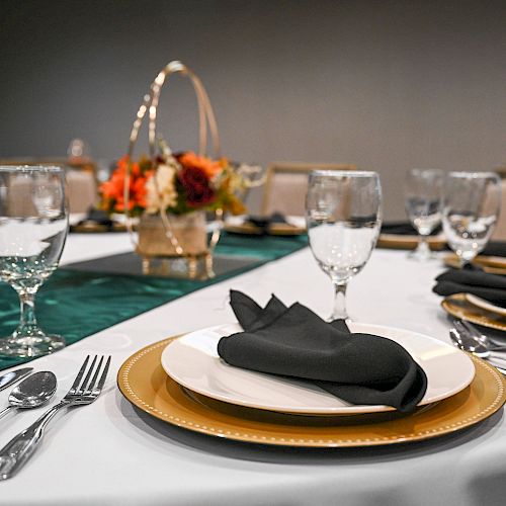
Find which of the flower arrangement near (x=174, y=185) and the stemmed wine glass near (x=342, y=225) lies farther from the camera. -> flower arrangement
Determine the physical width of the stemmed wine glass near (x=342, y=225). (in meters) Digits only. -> 0.081
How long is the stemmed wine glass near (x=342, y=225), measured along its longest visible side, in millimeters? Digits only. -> 164
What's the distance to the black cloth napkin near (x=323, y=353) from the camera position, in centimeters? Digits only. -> 93.5
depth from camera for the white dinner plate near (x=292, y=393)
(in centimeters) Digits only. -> 92.7
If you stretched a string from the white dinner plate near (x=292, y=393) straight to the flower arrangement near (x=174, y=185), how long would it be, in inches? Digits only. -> 24.8
